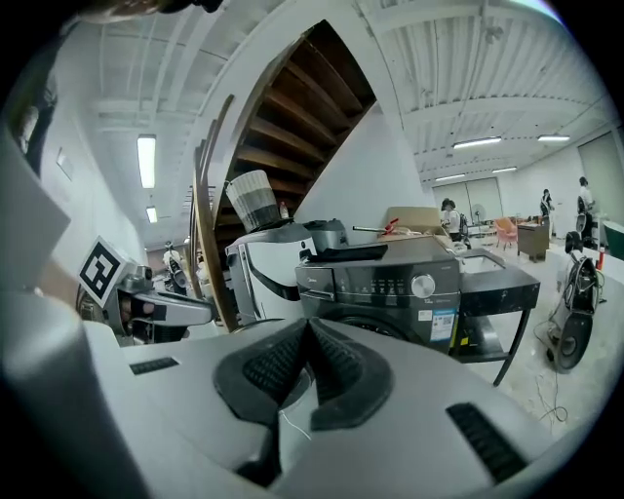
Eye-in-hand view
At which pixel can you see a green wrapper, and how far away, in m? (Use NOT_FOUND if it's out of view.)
NOT_FOUND
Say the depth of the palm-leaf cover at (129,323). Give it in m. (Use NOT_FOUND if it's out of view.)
NOT_FOUND
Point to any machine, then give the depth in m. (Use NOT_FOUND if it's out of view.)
(390,287), 0.41 m
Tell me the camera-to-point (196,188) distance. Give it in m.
approximately 1.39 m
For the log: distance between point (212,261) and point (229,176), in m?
approximately 0.96 m
